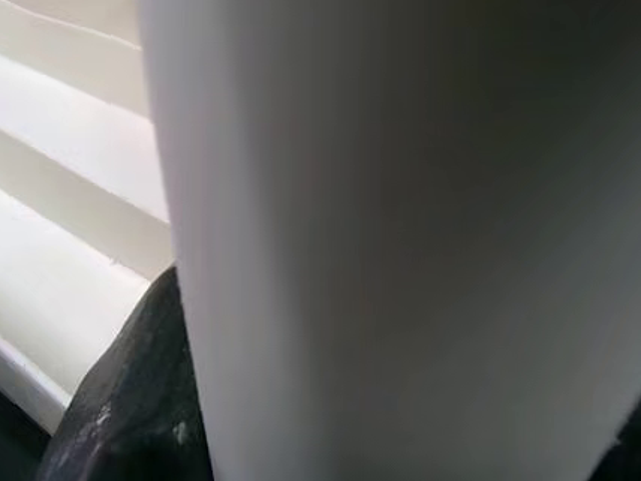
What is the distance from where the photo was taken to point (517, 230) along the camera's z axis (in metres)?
0.051

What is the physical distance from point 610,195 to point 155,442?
0.149 feet

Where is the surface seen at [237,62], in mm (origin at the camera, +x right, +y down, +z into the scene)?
(-7, -15, 49)

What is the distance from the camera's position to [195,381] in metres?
0.062

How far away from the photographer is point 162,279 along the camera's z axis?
0.071 metres

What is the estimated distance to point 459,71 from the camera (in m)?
0.044

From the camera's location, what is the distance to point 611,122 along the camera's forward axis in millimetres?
46

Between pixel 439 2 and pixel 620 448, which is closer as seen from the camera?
pixel 439 2

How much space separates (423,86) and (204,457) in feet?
0.137

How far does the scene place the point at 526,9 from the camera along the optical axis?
4.1 cm

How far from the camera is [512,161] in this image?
47 mm

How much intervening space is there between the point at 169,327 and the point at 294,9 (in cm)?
3.7

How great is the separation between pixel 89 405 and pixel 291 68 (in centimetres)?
3.8

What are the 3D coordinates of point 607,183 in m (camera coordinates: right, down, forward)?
(0.023, -0.005, 0.049)

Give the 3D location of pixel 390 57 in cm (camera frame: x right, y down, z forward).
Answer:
(0.5, -1.4, 4.4)

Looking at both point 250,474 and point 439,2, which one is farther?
point 250,474

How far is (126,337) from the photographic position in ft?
0.215

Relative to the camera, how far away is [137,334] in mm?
65
